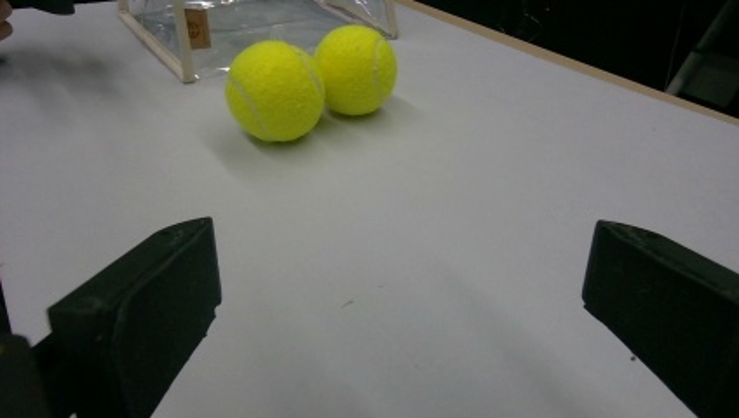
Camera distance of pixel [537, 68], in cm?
Approx. 40.9 centimetres
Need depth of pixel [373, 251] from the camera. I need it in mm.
Approx. 205 millimetres
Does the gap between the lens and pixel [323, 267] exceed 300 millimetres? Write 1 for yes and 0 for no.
0
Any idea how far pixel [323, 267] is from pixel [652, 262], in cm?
Approx. 14.7 centimetres
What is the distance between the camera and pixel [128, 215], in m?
Approx. 0.213 metres
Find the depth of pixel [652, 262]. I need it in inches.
Approx. 2.8 inches
